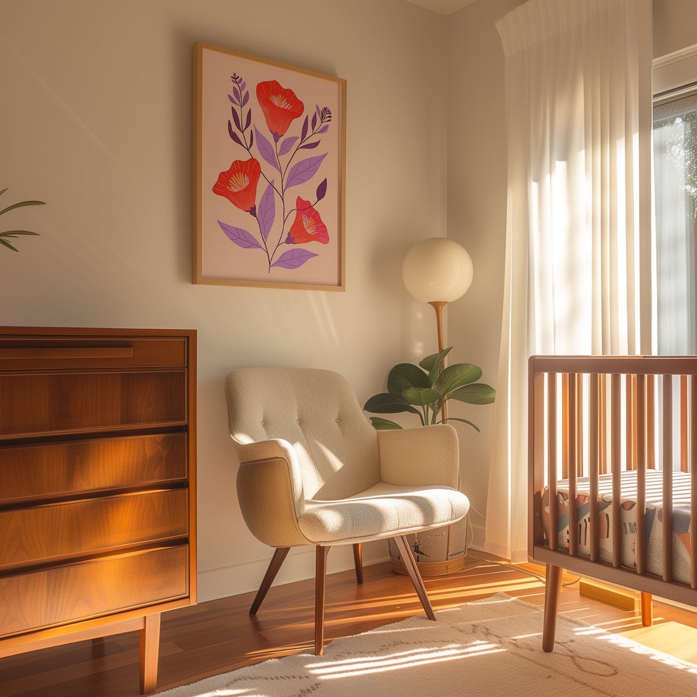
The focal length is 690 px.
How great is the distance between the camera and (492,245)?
3.19 metres

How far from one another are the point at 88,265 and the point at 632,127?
199 cm

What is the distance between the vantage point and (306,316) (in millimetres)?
2912

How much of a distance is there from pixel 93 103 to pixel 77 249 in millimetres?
511

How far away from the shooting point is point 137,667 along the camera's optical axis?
2.03 meters

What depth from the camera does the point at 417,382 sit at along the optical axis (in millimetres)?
2960

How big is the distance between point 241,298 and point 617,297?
1425mm

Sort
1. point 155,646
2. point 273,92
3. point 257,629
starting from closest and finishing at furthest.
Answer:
point 155,646
point 257,629
point 273,92

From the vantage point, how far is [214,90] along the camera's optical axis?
2644 mm

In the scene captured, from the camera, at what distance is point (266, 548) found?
2764 millimetres

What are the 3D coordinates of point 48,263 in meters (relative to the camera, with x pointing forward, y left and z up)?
(2.32, 0.99, 0.28)

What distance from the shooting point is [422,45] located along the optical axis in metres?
3.35

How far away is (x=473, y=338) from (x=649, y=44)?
1415 mm

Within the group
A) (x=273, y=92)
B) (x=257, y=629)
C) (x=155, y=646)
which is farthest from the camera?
(x=273, y=92)

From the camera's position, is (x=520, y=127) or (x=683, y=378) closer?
(x=683, y=378)

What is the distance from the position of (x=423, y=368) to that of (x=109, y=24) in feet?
5.84

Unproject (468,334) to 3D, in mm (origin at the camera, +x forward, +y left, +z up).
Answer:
(3309, -580, 69)

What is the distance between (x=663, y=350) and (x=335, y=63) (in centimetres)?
182

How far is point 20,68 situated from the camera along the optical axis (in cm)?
229

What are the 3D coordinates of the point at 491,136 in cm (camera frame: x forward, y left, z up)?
(318, -66, 98)

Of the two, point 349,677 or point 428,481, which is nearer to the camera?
point 349,677

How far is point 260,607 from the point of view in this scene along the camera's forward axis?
250cm

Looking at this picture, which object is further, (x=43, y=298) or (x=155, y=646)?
(x=43, y=298)
